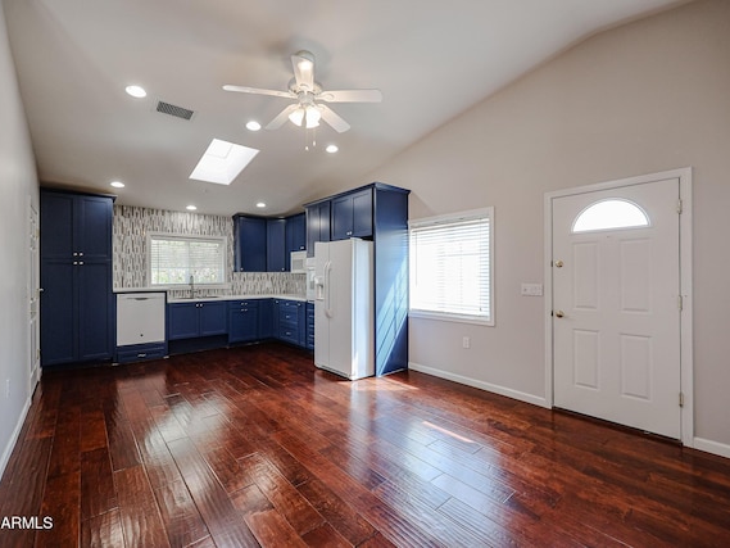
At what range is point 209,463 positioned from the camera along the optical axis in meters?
2.38

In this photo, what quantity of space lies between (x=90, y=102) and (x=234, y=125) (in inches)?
49.5

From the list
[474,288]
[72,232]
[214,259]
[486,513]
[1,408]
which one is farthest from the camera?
[214,259]

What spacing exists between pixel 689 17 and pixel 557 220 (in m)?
1.68

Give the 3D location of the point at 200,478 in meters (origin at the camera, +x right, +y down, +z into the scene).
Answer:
(-1.02, 1.28, 2.21)

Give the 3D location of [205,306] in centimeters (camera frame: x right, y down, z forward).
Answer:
(-265, 54, 590)

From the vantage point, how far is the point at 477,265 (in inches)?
154

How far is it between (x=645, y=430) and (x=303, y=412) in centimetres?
286

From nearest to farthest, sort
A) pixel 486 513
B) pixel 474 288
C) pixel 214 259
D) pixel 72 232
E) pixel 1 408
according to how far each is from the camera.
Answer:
pixel 486 513 < pixel 1 408 < pixel 474 288 < pixel 72 232 < pixel 214 259

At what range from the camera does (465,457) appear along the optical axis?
2435 millimetres

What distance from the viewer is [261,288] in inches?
282

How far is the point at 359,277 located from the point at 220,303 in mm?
3030

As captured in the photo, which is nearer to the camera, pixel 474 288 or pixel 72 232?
pixel 474 288

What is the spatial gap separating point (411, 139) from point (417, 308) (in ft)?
7.10

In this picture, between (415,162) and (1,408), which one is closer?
(1,408)

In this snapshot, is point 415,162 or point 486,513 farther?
point 415,162

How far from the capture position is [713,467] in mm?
2281

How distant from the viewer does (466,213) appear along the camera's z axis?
394 centimetres

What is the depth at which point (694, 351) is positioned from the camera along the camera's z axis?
2.56 metres

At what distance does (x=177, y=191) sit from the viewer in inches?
213

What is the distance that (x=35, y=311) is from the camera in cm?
417

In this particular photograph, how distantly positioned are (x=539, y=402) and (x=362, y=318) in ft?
6.81

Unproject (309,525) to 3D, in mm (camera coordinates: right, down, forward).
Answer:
(-276, 1273, 1778)
